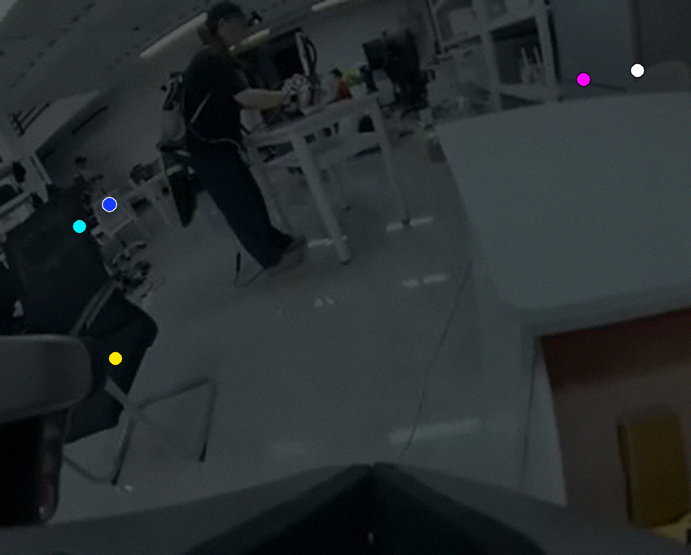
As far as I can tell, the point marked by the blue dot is 370.2 cm from the camera.
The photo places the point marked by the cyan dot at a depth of 94.6 cm.
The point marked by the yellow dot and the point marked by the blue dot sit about 371.2 cm from each other.
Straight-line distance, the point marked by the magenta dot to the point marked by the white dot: 31.0 cm.
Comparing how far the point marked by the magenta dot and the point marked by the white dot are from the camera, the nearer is the point marked by the white dot.
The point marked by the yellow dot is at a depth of 97.4 cm.
